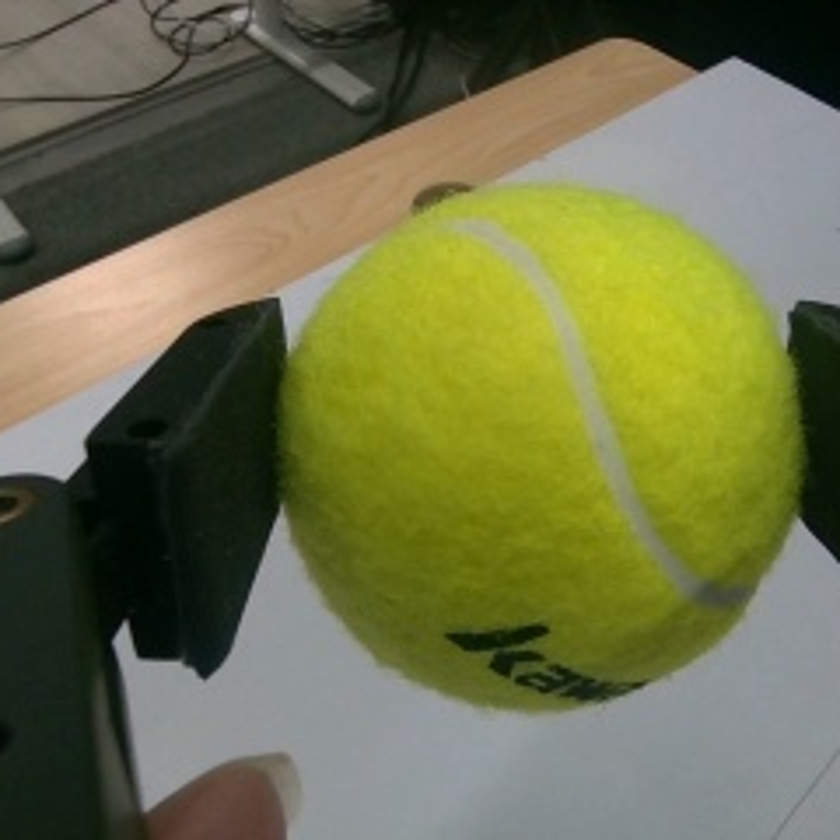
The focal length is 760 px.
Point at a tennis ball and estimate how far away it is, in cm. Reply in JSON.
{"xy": [540, 425], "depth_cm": 6.5}
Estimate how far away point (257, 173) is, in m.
1.585
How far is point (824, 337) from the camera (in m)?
0.095
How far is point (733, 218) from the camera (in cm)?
42.6
